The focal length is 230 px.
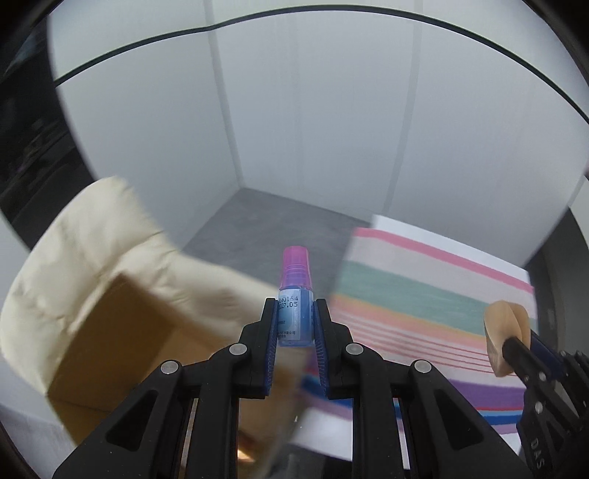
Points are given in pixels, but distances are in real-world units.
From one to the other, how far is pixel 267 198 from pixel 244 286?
40.33 inches

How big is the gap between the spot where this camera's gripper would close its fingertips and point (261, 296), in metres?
0.23

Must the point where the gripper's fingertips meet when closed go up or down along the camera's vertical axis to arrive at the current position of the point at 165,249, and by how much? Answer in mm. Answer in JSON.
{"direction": "up", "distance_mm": 35}

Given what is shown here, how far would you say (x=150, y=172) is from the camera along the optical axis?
2.525 feet

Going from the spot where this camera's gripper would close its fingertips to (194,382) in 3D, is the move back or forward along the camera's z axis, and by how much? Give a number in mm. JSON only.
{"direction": "back", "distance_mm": 66}

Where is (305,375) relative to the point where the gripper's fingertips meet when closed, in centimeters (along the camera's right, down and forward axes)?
(2.1, 17.1, 20.0)

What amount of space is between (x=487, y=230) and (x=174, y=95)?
152.0 centimetres

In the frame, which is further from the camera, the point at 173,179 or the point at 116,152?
the point at 173,179

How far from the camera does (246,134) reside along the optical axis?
108.0cm

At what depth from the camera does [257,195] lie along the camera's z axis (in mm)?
1344

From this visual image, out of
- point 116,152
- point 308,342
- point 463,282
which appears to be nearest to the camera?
point 308,342

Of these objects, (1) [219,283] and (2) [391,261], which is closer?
(1) [219,283]

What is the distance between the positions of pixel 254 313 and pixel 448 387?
0.32 meters

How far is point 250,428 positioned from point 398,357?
0.949ft

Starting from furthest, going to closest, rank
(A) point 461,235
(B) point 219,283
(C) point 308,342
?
(A) point 461,235 → (B) point 219,283 → (C) point 308,342

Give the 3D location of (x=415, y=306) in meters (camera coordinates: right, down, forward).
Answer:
(0.244, 0.113, 0.392)

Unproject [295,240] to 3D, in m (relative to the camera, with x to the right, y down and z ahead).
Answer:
(0.015, -0.043, 1.102)

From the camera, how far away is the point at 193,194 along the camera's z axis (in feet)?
3.45

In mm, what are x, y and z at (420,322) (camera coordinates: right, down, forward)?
(246, 140, 370)

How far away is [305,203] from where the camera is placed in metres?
1.26

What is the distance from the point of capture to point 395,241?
1.621 ft

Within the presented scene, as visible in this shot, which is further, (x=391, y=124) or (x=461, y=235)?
(x=461, y=235)

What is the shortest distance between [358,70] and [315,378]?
0.92 metres

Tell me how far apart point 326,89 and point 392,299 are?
79.2cm

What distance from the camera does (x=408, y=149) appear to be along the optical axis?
748mm

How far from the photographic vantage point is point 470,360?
0.30 metres

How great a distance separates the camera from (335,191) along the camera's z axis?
1102 mm
